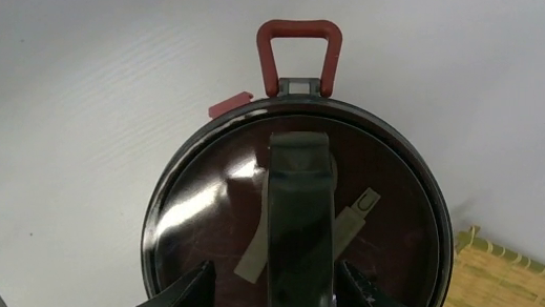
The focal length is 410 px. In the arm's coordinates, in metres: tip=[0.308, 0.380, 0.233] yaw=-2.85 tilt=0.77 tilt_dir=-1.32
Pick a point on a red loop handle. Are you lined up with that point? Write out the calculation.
Red loop handle: at (320, 28)
Where the gripper would land, going straight down: (271, 264)
Error right in the picture ≈ 0.022 m
Error up in the picture ≈ 0.098 m
Picture right, in the arm's axes = (cos(yaw), sin(yaw)) = (cos(-2.85), sin(-2.85)) = (-0.958, -0.287)
Picture up, in the arm's axes = (-sin(yaw), cos(yaw)) = (0.287, -0.958)
Move = error right × picture right + error up × picture up = 0.022 × (-0.958, -0.287) + 0.098 × (0.287, -0.958) = (0.007, -0.100) m
Goal = tip + move = (0.308, 0.380) + (0.007, -0.100) = (0.315, 0.280) m
Distance to move = √(0.007² + (-0.100)²) = 0.100 m
Lined up (within 0.02 m)? 0.100 ≥ 0.02, so no
